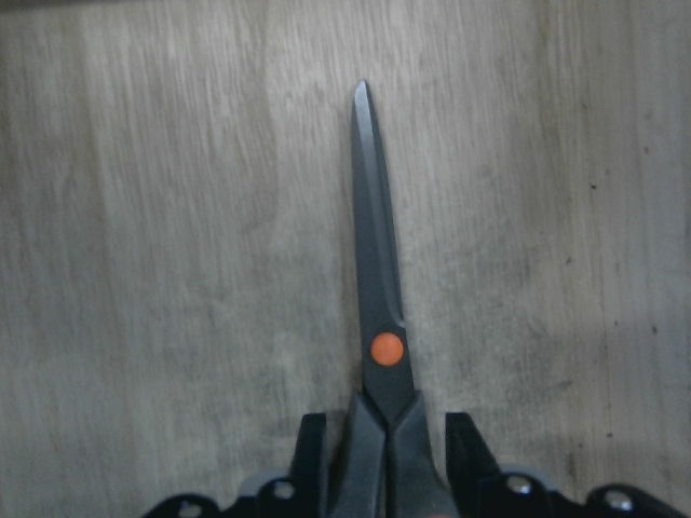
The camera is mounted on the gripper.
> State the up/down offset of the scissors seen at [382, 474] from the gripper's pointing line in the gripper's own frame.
Down: 0.002 m.
